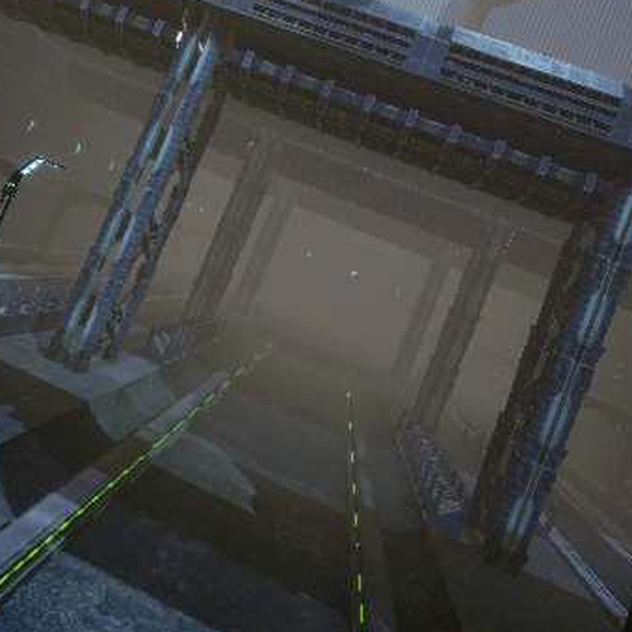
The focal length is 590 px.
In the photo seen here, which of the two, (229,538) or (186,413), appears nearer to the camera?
(229,538)

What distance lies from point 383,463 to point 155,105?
1724cm

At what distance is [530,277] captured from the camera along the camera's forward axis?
46988mm

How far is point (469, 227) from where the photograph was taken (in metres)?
32.2

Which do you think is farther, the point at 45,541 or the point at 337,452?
the point at 337,452

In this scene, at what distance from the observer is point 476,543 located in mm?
19439

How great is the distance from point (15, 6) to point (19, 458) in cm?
1512

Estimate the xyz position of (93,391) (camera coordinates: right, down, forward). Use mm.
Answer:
(-6470, 2072, 17409)

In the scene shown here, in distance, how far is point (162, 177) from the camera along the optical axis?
17669mm

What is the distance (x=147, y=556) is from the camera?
514 inches

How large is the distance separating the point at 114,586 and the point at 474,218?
25.8 metres

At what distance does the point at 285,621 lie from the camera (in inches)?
519

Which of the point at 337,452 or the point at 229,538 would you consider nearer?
the point at 229,538

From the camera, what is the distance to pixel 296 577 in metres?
15.1

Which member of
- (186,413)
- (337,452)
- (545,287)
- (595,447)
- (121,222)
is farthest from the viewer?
(545,287)

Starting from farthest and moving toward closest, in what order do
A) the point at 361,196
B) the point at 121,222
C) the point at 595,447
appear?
the point at 595,447 > the point at 361,196 > the point at 121,222

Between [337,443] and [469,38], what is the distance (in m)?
18.1

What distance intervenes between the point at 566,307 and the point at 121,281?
13.4 metres

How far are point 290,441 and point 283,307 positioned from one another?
1944 inches

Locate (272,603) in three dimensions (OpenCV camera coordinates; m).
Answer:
(-0.98, 5.81, 13.60)

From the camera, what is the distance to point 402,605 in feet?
51.3

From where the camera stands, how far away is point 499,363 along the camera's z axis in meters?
67.6

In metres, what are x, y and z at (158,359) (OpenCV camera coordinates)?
(-6.15, 1.56, 23.33)
